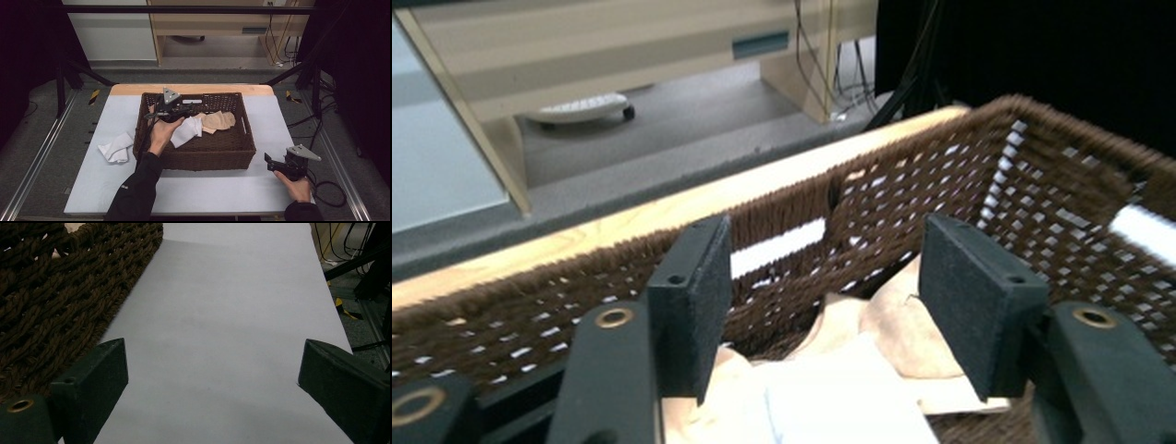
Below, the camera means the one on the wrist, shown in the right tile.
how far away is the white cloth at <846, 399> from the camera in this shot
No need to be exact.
21 cm
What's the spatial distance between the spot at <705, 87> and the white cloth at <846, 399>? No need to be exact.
201 cm
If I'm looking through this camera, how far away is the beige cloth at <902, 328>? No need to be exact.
24 cm
